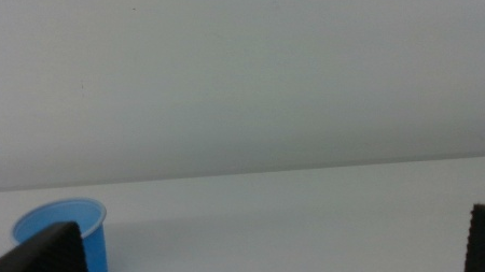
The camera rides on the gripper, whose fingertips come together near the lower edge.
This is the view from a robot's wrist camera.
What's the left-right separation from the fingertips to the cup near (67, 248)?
left by 4.9 centimeters

